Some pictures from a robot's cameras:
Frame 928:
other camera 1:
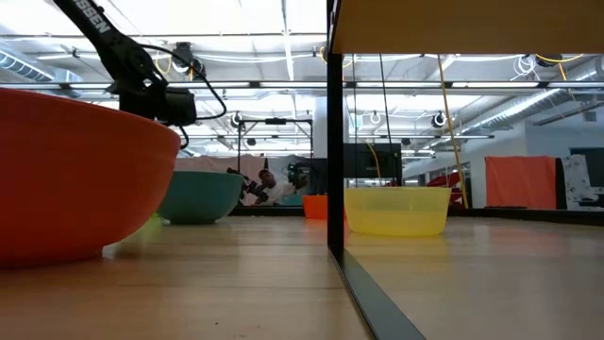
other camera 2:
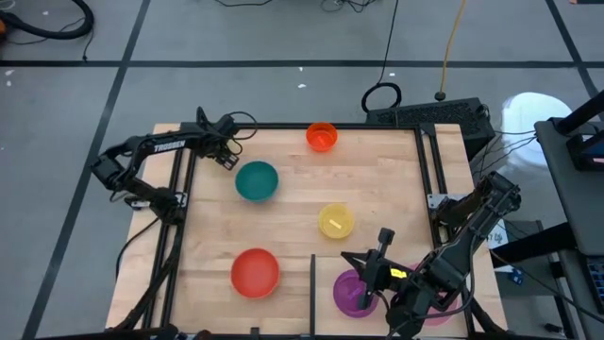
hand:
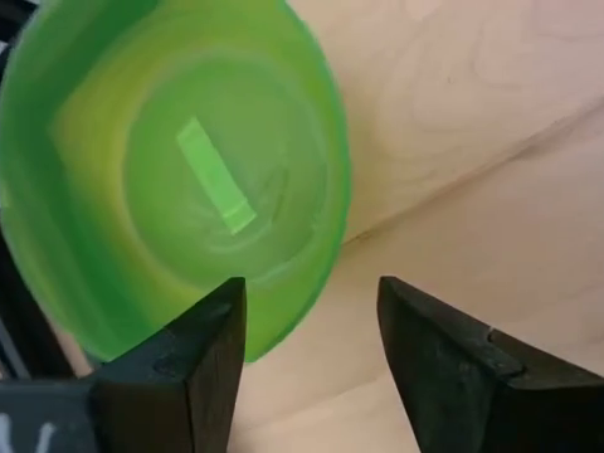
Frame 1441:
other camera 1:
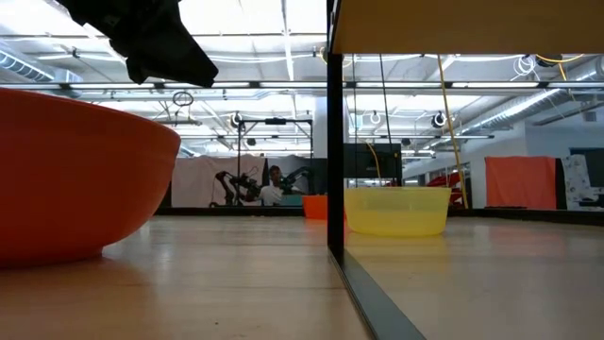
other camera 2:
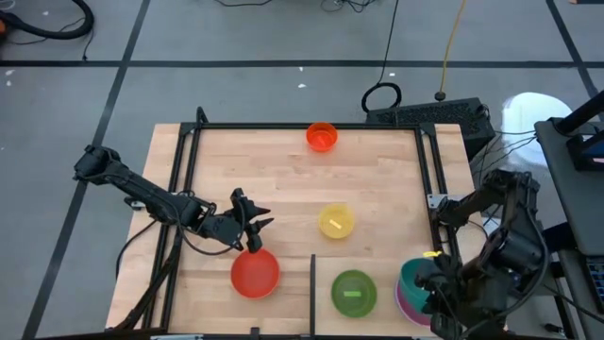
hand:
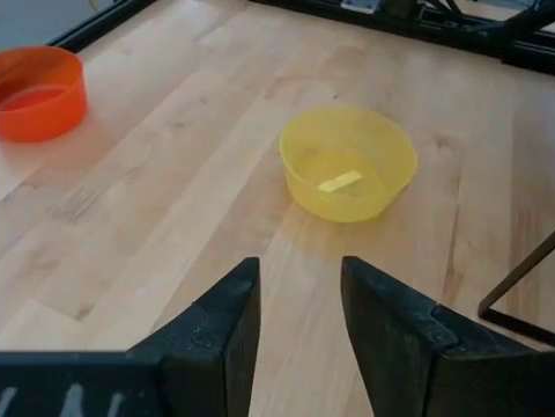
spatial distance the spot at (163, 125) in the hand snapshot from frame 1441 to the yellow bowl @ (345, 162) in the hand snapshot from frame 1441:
19 centimetres
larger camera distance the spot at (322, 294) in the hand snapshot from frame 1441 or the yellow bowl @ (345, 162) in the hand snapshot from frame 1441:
The yellow bowl @ (345, 162) in the hand snapshot from frame 1441
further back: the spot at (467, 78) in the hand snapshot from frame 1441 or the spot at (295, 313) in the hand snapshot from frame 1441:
The spot at (467, 78) in the hand snapshot from frame 1441
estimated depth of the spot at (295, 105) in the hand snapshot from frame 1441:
43 centimetres
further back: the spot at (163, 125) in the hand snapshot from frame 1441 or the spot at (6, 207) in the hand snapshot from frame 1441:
The spot at (163, 125) in the hand snapshot from frame 1441
